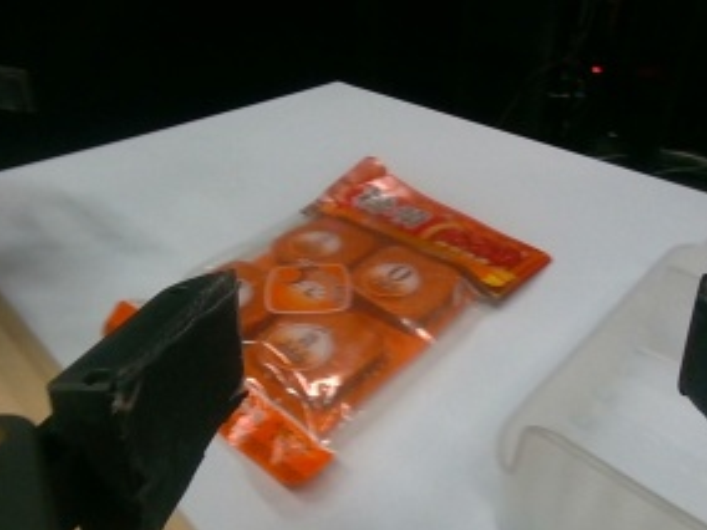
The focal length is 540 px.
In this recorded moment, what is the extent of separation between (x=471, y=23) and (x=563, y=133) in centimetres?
58.3

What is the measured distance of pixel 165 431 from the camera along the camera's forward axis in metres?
0.07

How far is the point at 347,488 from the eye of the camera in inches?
9.87

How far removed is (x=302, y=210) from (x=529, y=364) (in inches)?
9.18

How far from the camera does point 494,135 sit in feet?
2.01

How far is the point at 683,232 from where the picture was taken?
1.393 feet

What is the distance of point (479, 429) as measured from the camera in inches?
10.76

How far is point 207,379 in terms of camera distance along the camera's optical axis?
8.4cm

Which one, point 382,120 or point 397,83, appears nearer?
point 382,120

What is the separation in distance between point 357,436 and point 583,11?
80.01 inches

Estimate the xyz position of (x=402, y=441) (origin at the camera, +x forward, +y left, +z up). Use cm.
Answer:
(27.1, -2.5, -8.9)

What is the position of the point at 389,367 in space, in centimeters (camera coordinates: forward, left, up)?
(30.0, -2.1, -5.7)

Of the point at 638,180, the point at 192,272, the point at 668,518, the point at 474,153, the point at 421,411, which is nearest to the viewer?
the point at 668,518

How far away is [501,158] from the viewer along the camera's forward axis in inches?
22.19

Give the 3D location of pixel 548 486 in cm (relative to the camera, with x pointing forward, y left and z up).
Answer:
(17.4, -6.6, -7.4)

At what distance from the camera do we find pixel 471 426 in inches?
10.85

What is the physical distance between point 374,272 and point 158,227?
0.21 meters

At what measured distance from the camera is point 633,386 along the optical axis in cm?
28.9

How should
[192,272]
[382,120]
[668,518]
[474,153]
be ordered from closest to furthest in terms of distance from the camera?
[668,518] < [192,272] < [474,153] < [382,120]

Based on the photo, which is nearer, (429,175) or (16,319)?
(16,319)

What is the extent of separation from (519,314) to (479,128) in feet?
1.14

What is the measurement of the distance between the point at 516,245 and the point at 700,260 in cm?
13.2
